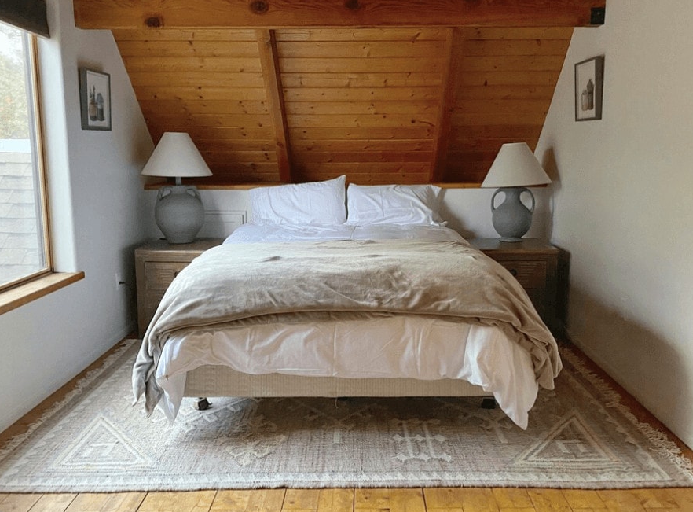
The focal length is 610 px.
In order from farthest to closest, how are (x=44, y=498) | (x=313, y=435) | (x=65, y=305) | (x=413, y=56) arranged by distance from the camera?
(x=413, y=56), (x=65, y=305), (x=313, y=435), (x=44, y=498)

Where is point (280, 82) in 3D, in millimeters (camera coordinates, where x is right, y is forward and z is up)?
(-423, 3937, 1118)

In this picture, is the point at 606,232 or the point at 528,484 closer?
the point at 528,484

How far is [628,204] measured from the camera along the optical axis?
9.61ft

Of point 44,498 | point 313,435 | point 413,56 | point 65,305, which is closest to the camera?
point 44,498

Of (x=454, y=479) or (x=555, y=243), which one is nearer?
(x=454, y=479)

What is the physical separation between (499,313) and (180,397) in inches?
50.7

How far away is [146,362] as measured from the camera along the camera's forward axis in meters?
2.40

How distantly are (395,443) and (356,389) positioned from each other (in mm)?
265

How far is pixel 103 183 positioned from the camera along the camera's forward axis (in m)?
3.63

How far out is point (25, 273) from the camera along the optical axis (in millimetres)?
3018

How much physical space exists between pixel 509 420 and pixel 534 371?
0.35 m

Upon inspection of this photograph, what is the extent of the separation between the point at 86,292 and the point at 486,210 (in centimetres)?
268

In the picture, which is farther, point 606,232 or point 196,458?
point 606,232

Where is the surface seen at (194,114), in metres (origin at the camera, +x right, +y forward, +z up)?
(-1.04, 4.20, 0.97)

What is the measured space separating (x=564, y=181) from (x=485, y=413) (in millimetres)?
1835

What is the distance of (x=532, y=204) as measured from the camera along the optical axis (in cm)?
421

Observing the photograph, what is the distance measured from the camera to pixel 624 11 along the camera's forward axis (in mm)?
2980

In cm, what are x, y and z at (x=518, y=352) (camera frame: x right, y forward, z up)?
(66, 234, -37)

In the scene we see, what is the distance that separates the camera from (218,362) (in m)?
2.39

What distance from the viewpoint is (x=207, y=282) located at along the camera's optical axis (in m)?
2.47

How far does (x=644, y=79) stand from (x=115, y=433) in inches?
110

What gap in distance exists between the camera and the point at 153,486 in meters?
2.18
